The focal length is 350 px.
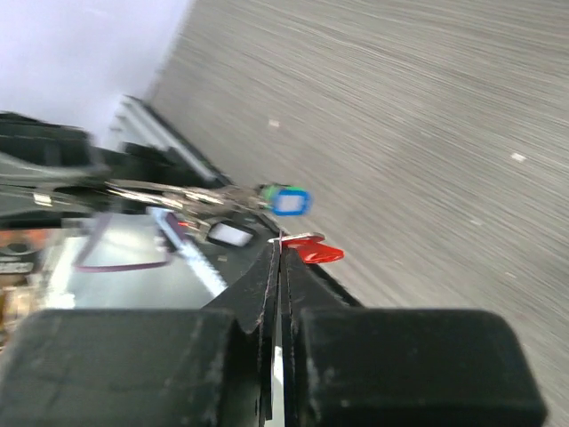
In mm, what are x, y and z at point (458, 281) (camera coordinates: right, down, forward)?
(150, 59, 301)

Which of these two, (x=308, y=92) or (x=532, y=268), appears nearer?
(x=532, y=268)

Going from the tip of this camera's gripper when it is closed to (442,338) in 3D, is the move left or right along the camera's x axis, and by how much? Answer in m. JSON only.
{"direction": "right", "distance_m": 0.018}

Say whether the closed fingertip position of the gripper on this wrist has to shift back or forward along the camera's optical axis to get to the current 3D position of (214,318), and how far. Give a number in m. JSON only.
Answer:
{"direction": "back", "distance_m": 0.115}

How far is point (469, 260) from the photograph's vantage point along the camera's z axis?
0.298 meters

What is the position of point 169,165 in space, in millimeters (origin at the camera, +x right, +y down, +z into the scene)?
(-162, -66, 484)

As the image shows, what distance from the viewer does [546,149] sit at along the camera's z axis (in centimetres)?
27.3

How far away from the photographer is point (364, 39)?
1.270 feet

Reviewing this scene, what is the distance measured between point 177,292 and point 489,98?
476 mm

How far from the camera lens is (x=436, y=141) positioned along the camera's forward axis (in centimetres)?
32.6

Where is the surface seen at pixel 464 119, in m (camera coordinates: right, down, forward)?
(0.162, -0.085, 0.313)

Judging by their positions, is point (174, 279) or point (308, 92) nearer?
point (308, 92)

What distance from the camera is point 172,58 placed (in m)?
0.633

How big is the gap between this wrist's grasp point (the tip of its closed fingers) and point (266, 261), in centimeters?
2.9

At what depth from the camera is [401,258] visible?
0.333 meters

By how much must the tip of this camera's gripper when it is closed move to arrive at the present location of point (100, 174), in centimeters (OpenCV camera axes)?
(-9.7, -3.9, 3.7)

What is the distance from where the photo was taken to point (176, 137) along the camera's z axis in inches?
23.05

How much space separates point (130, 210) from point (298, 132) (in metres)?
0.263

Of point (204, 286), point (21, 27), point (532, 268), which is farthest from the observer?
point (21, 27)

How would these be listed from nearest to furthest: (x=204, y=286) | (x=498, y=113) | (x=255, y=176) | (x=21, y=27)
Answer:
(x=498, y=113)
(x=255, y=176)
(x=204, y=286)
(x=21, y=27)

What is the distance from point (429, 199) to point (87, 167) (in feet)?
0.911

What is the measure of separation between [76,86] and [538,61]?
27.85 inches

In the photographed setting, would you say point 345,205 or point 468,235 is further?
point 345,205

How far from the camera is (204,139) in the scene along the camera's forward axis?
1.779 feet

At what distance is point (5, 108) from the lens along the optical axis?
59.2 cm

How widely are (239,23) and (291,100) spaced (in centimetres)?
18.5

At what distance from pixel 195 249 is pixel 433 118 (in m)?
0.362
